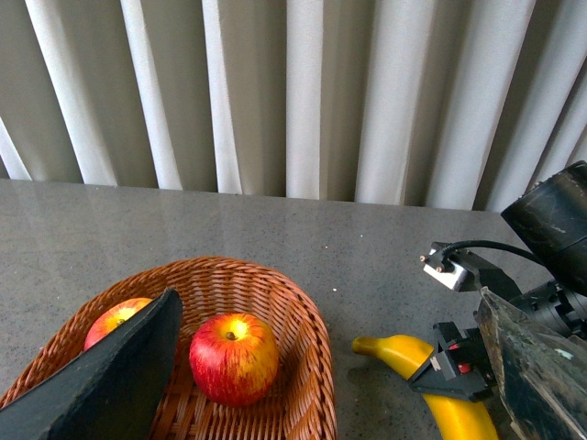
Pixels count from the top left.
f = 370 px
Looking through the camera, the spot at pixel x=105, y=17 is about 0.580 metres away.
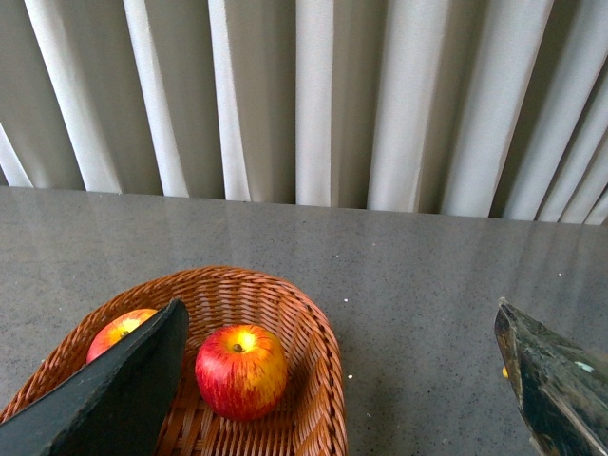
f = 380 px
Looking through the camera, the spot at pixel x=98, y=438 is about 0.064 metres away.
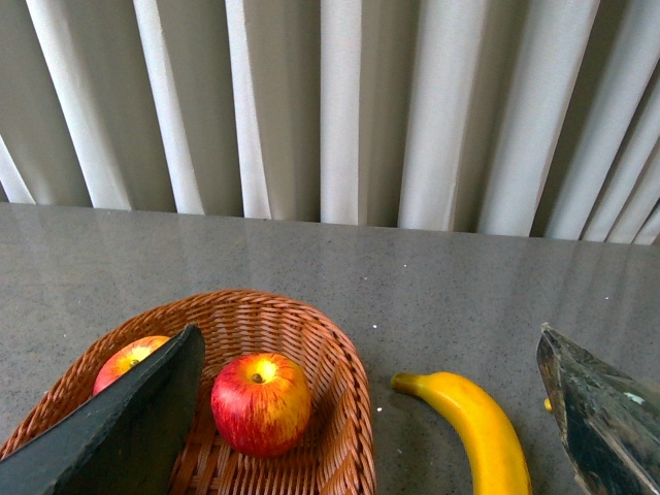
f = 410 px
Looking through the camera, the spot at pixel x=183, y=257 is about 0.607 metres away.
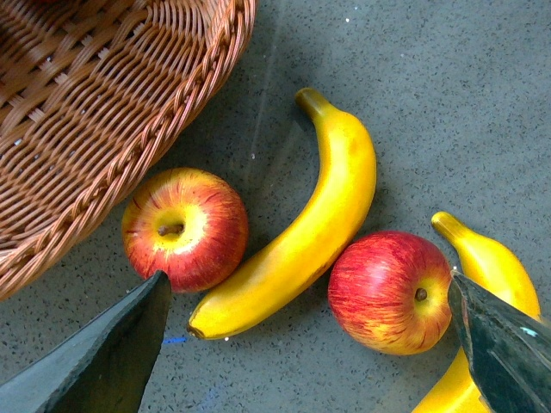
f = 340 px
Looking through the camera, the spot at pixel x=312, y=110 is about 0.261 metres away.
